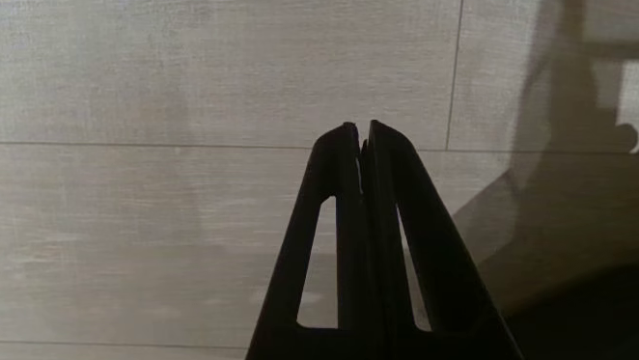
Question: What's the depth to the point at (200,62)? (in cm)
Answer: Approx. 46 centimeters

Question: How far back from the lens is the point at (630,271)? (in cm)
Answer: Approx. 53 centimeters

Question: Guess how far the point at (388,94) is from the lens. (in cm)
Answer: Approx. 47 centimeters

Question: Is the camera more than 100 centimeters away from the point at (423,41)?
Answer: Nope

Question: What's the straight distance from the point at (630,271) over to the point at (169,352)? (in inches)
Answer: Approx. 16 inches

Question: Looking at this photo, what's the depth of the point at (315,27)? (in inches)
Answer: Approx. 18 inches

